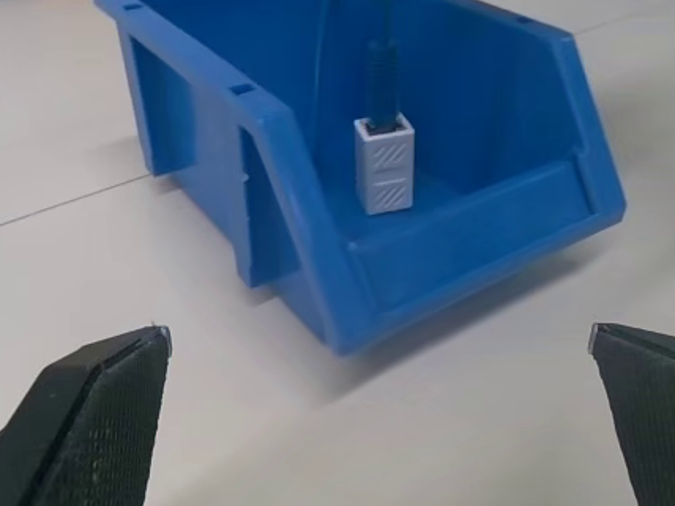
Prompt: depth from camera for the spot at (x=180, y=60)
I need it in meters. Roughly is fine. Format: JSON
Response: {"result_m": 0.21}

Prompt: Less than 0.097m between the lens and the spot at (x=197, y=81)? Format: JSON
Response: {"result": false}

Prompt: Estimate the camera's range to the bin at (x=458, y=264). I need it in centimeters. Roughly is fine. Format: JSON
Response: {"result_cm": 20}

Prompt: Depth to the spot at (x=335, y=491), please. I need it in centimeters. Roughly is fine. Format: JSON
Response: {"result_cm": 18}

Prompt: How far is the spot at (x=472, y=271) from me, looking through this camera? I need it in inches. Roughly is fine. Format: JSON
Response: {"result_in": 8}

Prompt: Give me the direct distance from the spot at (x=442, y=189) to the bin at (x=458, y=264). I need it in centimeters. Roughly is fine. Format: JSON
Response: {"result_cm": 10}

